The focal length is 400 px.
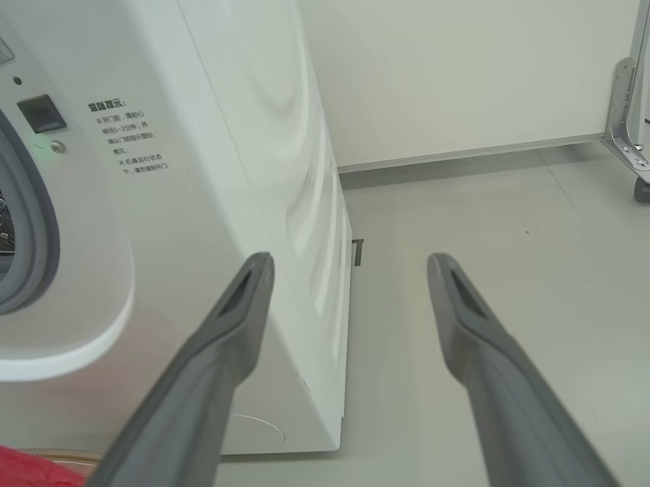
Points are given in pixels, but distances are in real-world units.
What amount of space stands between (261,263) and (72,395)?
1.486 ft

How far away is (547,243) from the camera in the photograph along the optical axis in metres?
0.74

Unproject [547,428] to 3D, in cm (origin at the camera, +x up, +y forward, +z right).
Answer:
(-2.9, 6.0, 3.5)

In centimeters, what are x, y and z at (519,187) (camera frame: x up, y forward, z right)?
(13.1, 90.9, 45.2)

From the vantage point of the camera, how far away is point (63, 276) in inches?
13.66

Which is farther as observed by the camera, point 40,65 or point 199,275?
point 199,275

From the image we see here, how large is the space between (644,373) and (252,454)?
553 mm

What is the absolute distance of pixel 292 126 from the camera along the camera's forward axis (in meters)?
0.48

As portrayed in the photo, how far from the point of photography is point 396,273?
0.78 meters

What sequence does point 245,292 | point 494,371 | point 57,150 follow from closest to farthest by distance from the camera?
point 494,371 < point 245,292 < point 57,150

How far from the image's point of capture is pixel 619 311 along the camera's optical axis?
59.5 centimetres

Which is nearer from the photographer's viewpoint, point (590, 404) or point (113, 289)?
point (113, 289)

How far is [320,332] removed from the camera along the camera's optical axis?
47.7 cm

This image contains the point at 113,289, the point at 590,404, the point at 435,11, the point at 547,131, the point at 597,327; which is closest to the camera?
the point at 113,289

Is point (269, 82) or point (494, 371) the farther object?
point (269, 82)

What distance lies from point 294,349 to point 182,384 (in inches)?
12.20

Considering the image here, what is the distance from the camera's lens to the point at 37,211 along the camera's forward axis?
0.30 m

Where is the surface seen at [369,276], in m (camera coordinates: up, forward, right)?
(-0.067, 0.789, 0.088)

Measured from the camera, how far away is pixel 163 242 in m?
0.29

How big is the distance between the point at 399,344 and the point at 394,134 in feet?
1.61

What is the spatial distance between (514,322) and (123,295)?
0.56 meters

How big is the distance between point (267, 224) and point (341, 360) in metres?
0.31

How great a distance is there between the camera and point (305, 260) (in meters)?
0.45
